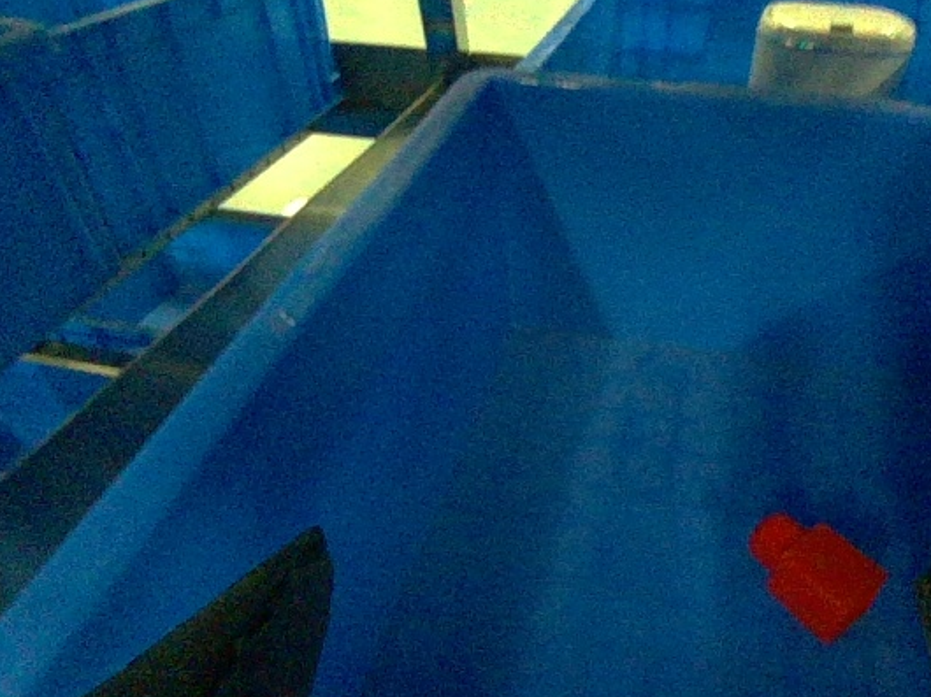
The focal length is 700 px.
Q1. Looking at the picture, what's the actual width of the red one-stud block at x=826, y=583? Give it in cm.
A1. Looks like 4 centimetres.

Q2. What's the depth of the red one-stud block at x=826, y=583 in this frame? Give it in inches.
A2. 12 inches from the camera.

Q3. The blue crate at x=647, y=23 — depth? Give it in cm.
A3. Roughly 73 centimetres.

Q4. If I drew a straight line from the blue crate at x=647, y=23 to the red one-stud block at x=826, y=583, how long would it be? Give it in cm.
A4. They're about 64 centimetres apart.

